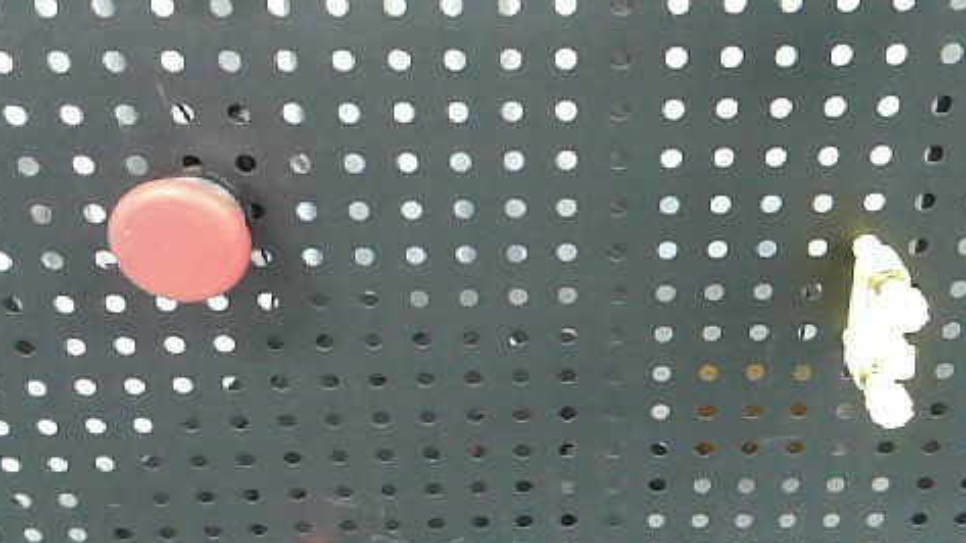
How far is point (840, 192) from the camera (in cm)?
30.8
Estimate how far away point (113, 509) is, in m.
0.356
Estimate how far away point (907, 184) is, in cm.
30.8
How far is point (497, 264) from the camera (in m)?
0.317
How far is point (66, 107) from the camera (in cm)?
29.0
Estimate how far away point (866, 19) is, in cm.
28.5
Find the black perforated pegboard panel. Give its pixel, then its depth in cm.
(384, 266), 31.5 cm
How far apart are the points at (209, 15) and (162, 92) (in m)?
0.028
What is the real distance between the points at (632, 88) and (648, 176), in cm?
2.8
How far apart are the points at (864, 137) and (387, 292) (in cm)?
15.5
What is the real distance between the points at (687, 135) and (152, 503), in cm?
22.8
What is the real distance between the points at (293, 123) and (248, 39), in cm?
2.7
